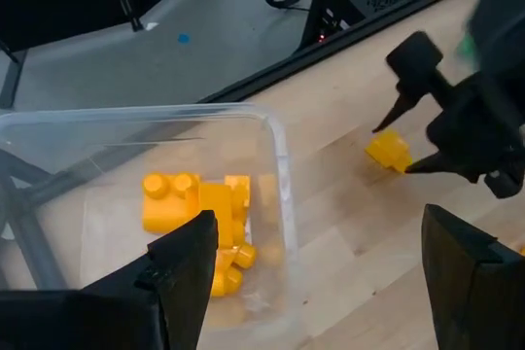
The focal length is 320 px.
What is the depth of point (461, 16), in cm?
50.2
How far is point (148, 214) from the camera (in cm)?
34.5
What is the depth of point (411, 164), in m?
0.378
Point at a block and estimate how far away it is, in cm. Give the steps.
Pixel: (389, 151)
Opposite edges: (380, 165), (402, 138)
Size in pixels = √((402 - 380)² + (165 - 138)²) = 35 px
Actual size ≈ 4.3 cm
Depth = focal length · actual size / size in pixels = 320 · 4.3 / 35 = 39.3 cm
